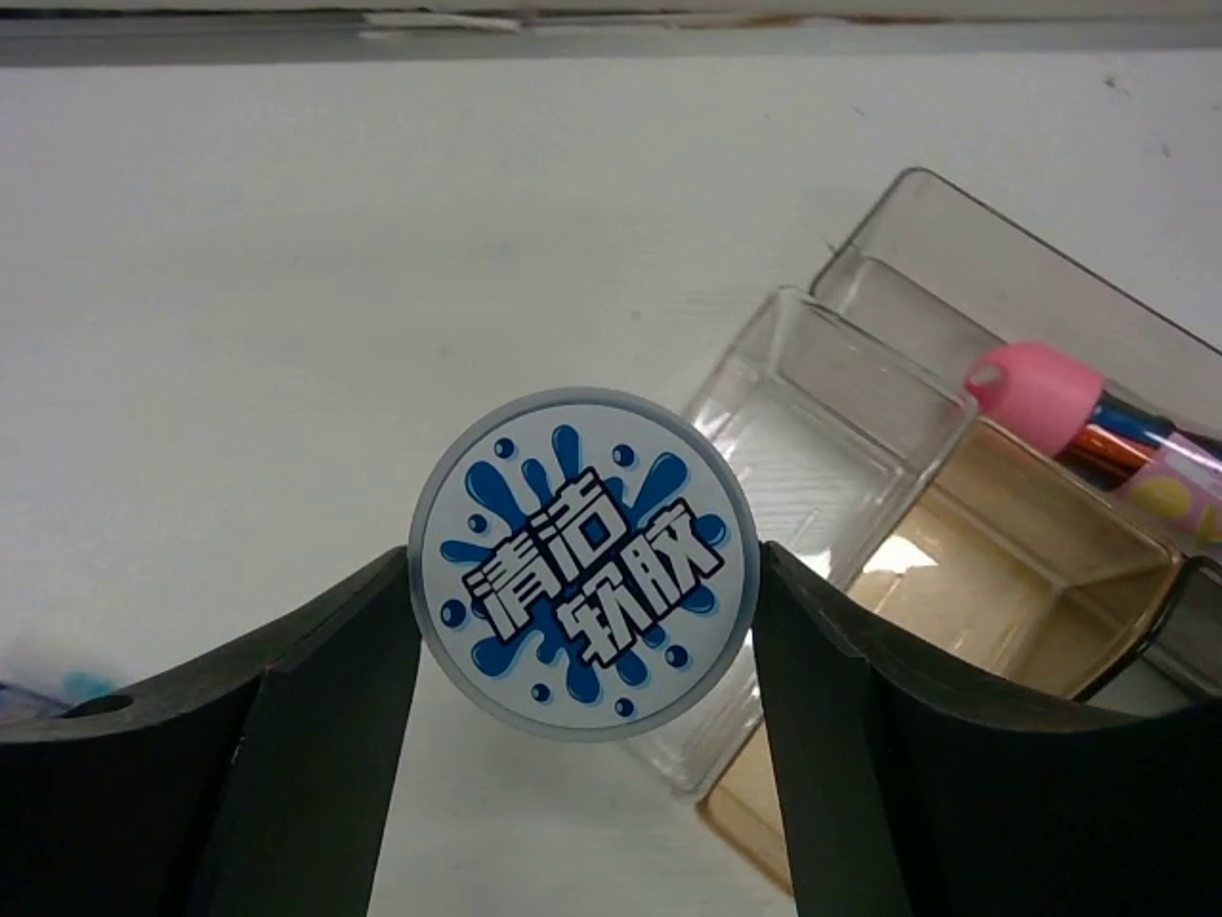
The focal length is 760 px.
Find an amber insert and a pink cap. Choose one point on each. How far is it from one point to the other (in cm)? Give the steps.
Amber insert: at (1012, 568), depth ~ 30.1 cm
Pink cap: at (1033, 390), depth ~ 28.0 cm
Difference in the image plane ~ 6.9 cm
Depth difference = 30.1 - 28.0 = 2.1 cm
Total distance = sqrt(difference in the image plane**2 + depth difference**2) = sqrt(6.9**2 + 2.1**2) = 7.2 cm
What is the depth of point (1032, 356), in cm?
28.4
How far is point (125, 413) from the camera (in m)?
0.321
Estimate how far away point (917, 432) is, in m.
0.260
